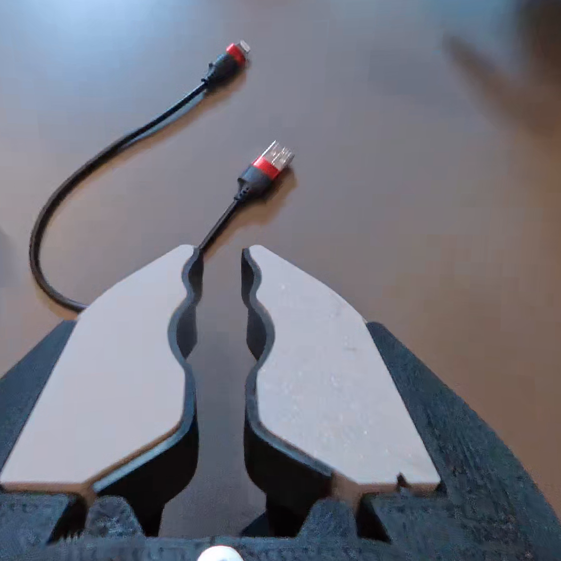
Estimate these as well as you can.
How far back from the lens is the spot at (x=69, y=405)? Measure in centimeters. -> It's about 7.0 centimeters away.
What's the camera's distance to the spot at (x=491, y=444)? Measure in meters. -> I'd estimate 0.075 meters.
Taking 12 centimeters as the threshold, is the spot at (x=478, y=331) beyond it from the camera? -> Yes.
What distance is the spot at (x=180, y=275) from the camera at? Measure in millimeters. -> I'd say 108 millimeters.
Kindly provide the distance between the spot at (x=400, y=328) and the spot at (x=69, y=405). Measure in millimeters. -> That's roughly 165 millimeters.
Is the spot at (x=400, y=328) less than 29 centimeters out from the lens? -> Yes.
